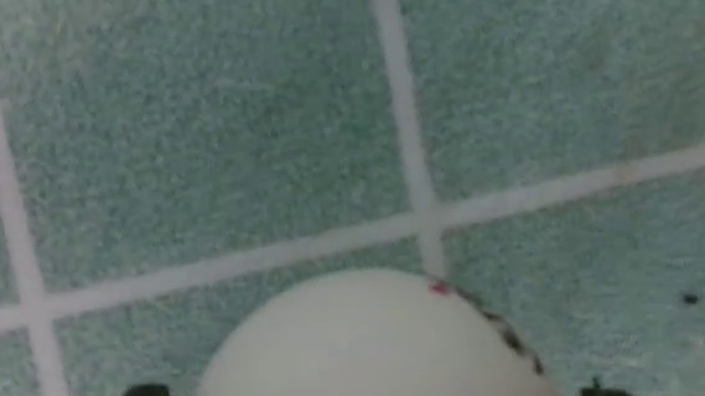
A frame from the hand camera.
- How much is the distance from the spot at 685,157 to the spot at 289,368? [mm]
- 67 mm.
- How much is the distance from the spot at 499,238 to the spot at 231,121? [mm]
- 37 mm.
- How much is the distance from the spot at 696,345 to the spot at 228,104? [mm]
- 69 mm.
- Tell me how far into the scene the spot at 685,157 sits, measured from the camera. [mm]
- 145 mm.
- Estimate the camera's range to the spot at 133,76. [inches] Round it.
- 5 in.
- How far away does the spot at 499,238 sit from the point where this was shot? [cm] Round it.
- 14 cm.
